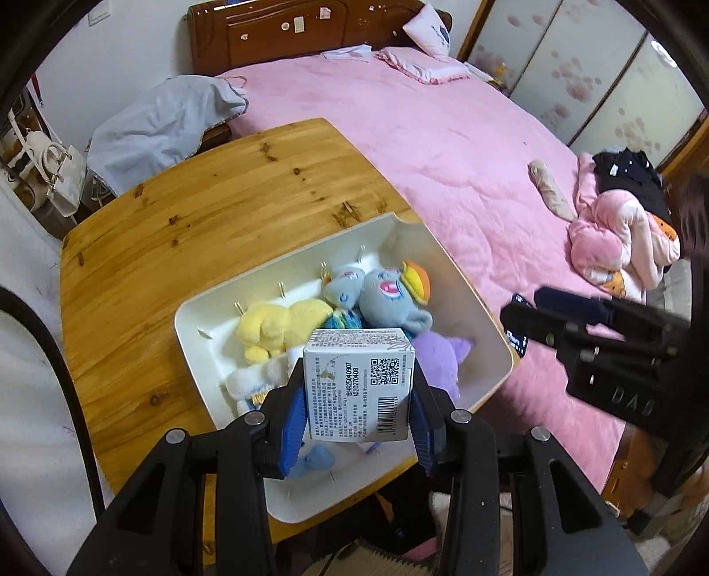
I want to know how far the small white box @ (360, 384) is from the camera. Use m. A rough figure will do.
0.10 metres
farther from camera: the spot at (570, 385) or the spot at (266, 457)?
The spot at (570, 385)
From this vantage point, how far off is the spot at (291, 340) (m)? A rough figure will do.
0.27 metres
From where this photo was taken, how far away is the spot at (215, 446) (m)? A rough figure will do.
0.07 metres
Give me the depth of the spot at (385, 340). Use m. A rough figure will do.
0.11 metres
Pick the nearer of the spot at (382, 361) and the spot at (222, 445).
The spot at (222, 445)
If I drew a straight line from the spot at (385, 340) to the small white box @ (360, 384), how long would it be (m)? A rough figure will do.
0.02 metres
